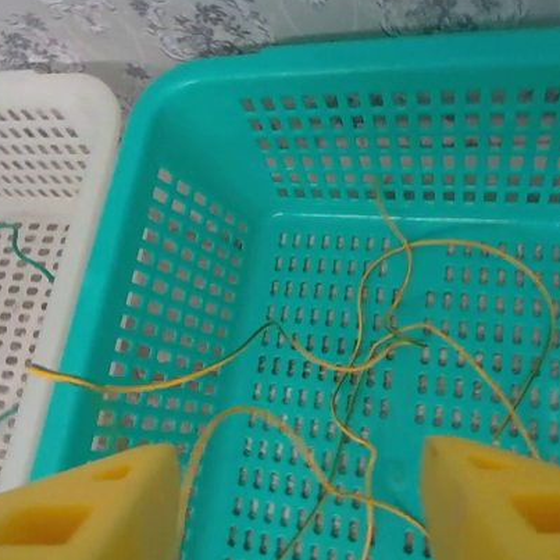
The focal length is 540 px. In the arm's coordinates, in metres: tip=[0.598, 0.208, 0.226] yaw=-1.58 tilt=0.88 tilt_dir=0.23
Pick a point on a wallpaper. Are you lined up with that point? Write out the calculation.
Wallpaper: pixel (117, 3)
Where the gripper would land, going straight down: (409, 480)
Offset right in the image: about -0.103 m
Offset up in the image: about 0.212 m
Image right, in the arm's axes = (cos(yaw), sin(yaw)) = (cos(-1.58), sin(-1.58)) = (-0.009, -1.000)
Image up, in the arm's axes = (-sin(yaw), cos(yaw)) = (1.000, -0.009)
Move = offset right * image right + offset up * image up = -0.103 * (-0.009, -1.000) + 0.212 * (1.000, -0.009) = (0.213, 0.101) m
New position = tip + move = (0.598, 0.208) + (0.213, 0.101) = (0.811, 0.309) m
Length of the move = sqrt(0.213^2 + 0.101^2) = 0.236 m
Lined up (within 0.02 m)? 0.236 >= 0.02, so no
